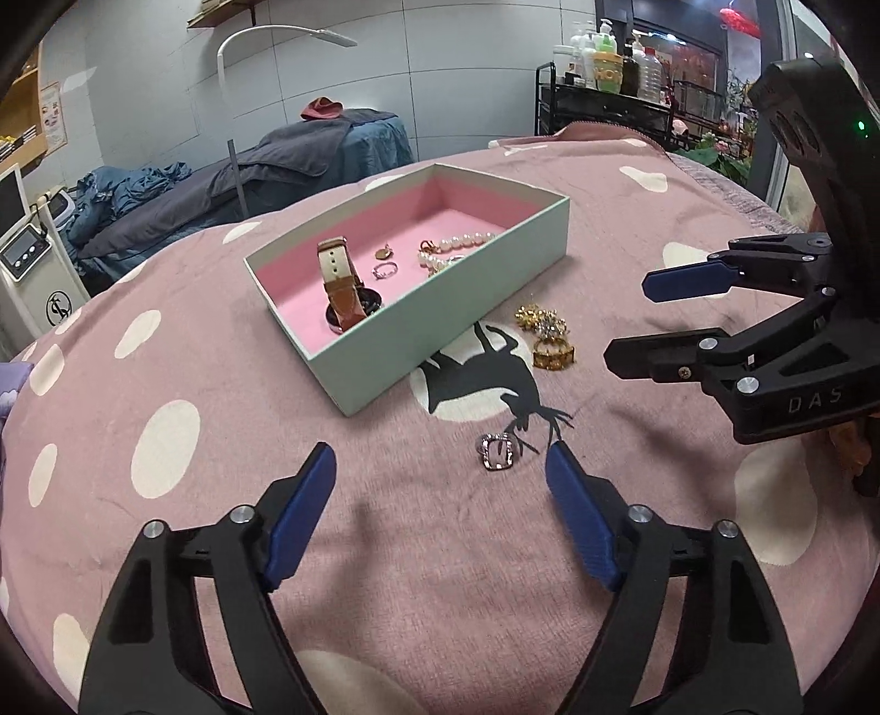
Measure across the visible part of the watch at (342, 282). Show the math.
Physical span ~ 2.0 cm
Opposite edges: (325, 288), (359, 277)
Span in pixels = sqrt((359 - 325)**2 + (288 - 277)**2) = 36 px
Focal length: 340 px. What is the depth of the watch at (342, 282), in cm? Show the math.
Depth = focal length * physical span / span in pixels = 340 * 2.0 / 36 = 18.9 cm
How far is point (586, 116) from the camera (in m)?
0.654
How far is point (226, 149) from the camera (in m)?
1.250
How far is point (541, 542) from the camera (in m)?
0.112
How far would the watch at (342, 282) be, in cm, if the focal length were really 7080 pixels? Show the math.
Depth = focal length * physical span / span in pixels = 7080 * 2.0 / 36 = 393.3 cm
